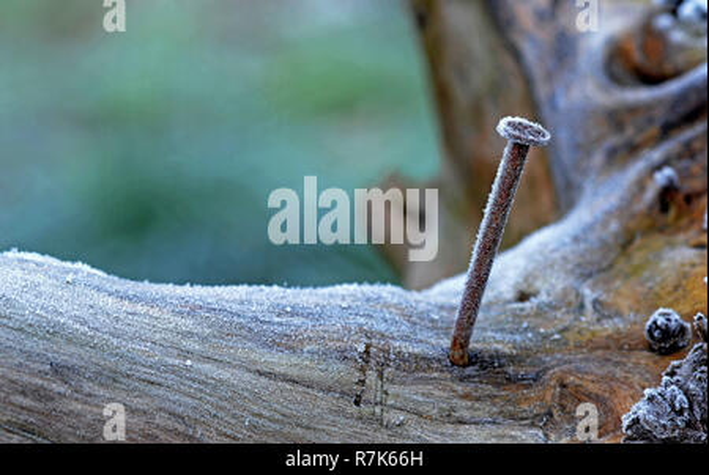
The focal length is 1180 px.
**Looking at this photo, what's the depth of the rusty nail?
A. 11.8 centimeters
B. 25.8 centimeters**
B. 25.8 centimeters

